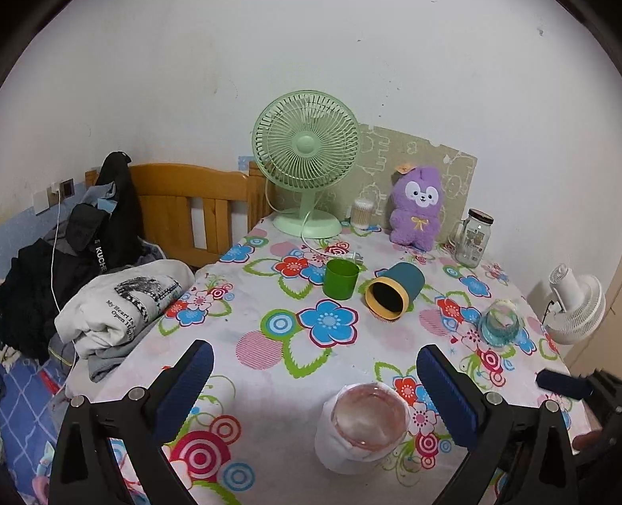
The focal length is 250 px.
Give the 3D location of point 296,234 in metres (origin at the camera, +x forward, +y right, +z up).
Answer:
(0.571, -0.034, 0.041)

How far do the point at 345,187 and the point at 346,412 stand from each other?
2.013ft

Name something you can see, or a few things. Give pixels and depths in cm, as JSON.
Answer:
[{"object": "green cup", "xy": [342, 280], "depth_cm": 35.9}, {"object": "green fan", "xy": [306, 162], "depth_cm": 45.6}]

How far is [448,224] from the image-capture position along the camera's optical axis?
653 millimetres

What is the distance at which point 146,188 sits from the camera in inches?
28.98

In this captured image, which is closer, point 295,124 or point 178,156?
point 295,124

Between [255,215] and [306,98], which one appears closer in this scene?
[306,98]

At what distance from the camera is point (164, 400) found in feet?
0.189

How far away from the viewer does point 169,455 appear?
0.132 m

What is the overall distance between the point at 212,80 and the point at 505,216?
1011 mm

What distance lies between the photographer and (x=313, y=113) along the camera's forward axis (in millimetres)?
419

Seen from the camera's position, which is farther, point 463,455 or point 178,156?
point 178,156

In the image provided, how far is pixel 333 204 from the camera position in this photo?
0.702m

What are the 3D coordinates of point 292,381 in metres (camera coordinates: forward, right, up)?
(0.236, -0.020, -0.138)

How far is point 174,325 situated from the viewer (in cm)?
27.9

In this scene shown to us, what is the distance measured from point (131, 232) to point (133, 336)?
52.9cm

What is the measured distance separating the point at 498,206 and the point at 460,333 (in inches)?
20.41

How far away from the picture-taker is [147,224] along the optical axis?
80.9 cm
